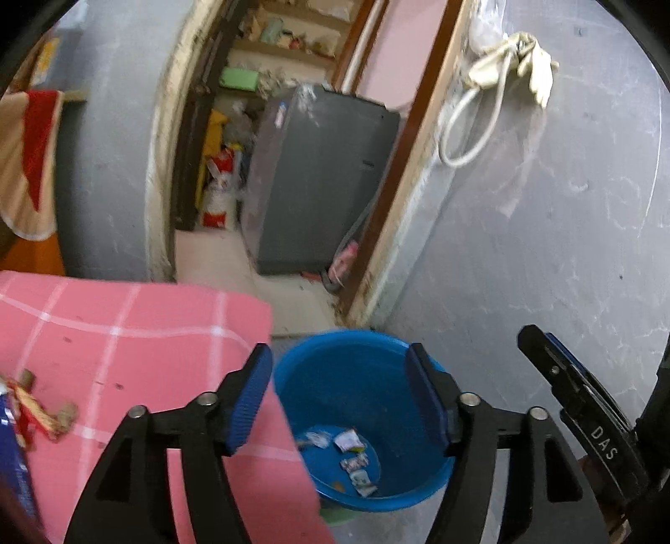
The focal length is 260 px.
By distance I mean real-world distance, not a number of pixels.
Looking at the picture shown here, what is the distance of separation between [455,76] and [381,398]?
888 millimetres

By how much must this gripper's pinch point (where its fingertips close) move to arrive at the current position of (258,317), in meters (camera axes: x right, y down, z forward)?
(-0.080, 0.002, 0.127)

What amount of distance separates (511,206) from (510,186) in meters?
0.059

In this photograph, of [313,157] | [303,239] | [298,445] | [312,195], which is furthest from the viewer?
[303,239]

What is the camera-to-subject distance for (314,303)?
112.8 centimetres

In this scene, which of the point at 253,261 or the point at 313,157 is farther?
the point at 253,261

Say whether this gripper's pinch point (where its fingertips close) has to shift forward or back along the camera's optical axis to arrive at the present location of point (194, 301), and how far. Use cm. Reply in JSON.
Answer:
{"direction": "forward", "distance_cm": 10.0}

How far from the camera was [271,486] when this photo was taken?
0.115 meters

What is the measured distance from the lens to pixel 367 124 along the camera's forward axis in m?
0.925

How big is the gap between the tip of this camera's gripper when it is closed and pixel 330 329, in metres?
0.904

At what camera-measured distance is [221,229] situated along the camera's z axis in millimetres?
1429

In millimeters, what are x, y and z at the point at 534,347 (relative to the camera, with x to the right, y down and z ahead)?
(120, 39, 117)

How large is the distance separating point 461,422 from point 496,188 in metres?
0.743

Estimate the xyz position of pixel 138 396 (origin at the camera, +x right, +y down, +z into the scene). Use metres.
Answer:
(-0.145, 0.085, 0.133)

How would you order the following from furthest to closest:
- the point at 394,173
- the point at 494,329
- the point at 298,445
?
the point at 394,173 → the point at 494,329 → the point at 298,445

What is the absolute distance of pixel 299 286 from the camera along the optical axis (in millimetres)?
1194

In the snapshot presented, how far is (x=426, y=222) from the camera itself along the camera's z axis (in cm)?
81.5

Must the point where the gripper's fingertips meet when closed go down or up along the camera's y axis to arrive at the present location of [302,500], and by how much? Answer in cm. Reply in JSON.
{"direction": "down", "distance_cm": 10.4}

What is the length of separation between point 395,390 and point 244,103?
5.150 feet

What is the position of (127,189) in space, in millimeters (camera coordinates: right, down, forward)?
(-493, -218, 427)

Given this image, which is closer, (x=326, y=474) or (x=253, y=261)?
(x=326, y=474)

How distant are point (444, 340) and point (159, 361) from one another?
787mm

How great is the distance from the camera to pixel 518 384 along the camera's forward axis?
1.665 ft

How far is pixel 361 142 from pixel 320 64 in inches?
43.98

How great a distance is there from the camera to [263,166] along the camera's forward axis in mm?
1030

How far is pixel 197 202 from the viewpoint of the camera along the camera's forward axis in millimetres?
1302
